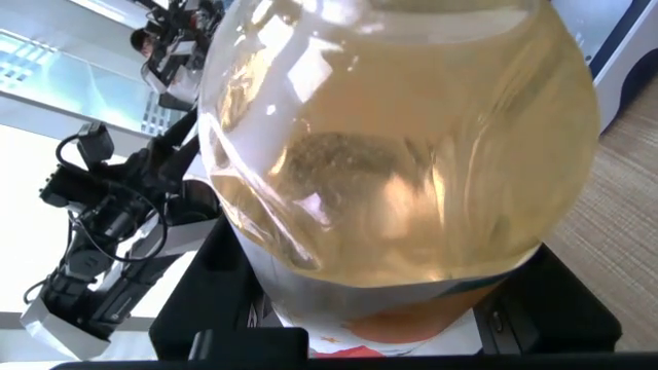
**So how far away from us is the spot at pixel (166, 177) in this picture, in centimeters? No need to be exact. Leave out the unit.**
45

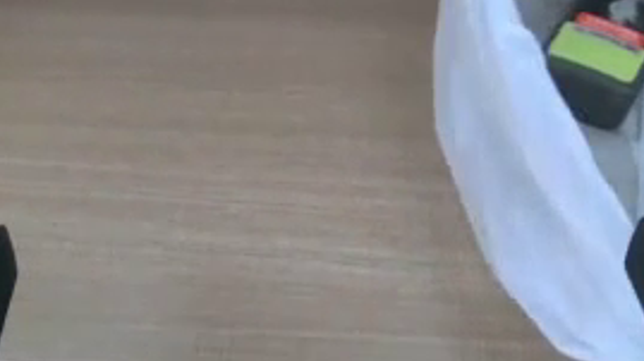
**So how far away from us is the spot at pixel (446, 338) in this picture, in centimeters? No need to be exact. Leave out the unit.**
40

